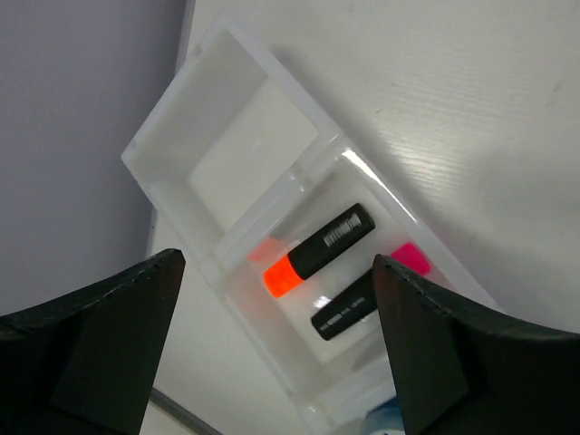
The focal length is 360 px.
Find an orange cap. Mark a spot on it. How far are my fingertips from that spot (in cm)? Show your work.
Where the fingertips would meet: at (275, 260), depth ≈ 14.9 cm
Orange cap: at (281, 278), depth ≈ 29.9 cm
Ahead = object depth - fingertip depth = 29.9 - 14.9 = 15.0 cm
Right of the fingertips ≈ -0.1 cm
Down from the fingertips ≈ 3.2 cm
Total distance = sqrt(ahead^2 + right^2 + down^2) = sqrt(15.0^2 + (-0.1)^2 + 3.2^2) = 15.3 cm
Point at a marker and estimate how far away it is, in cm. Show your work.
Position in the image: (349, 227)
Edges: (308, 237), (327, 263)
Size in pixels = sqrt((327 - 308)^2 + (263 - 237)^2) = 32 px
True size ≈ 2.6 cm
Depth = focal length * true size / size in pixels = 360 * 2.6 / 32 = 29.2 cm
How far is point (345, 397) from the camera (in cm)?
21.6
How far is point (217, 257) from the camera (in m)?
0.250
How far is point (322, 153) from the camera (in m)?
0.210
